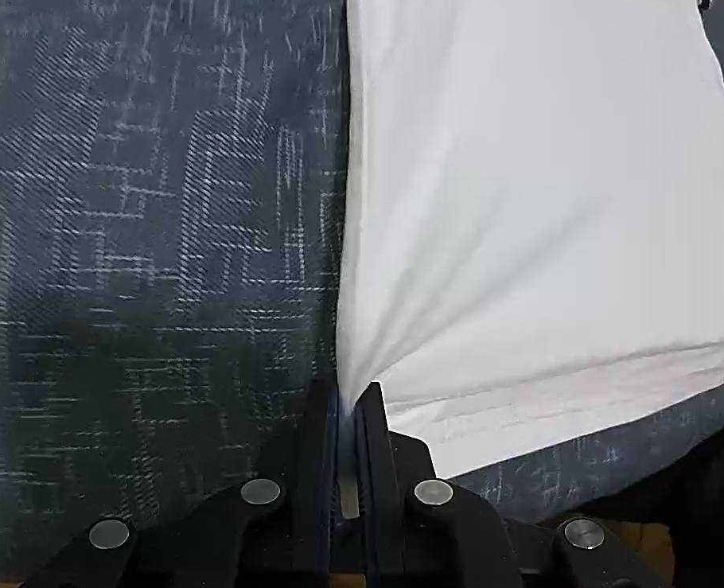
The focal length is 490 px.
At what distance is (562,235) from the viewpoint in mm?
204

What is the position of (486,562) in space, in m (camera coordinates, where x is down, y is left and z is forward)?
(0.039, -0.018, 0.062)

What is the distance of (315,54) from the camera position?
157 millimetres

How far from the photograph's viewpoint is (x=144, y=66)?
123mm

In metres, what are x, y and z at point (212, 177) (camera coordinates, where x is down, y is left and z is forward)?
(-0.032, 0.042, 0.130)

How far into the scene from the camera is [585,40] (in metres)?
0.255

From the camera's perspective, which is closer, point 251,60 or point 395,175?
point 251,60

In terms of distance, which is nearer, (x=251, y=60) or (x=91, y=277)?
(x=91, y=277)

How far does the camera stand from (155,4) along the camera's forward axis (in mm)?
128

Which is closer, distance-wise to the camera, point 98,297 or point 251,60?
point 98,297

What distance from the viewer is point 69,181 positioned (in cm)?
10.9

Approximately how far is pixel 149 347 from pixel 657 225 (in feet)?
0.904

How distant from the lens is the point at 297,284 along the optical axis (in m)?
0.141

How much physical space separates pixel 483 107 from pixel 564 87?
73mm

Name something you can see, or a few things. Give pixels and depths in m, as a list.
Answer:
- blue patterned bedcover [21, 118]: 0.103 m
- white polo shirt [539, 135]: 0.209 m

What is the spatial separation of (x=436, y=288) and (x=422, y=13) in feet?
0.400

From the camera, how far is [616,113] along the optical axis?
0.254 m

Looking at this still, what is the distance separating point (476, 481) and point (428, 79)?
0.502 feet
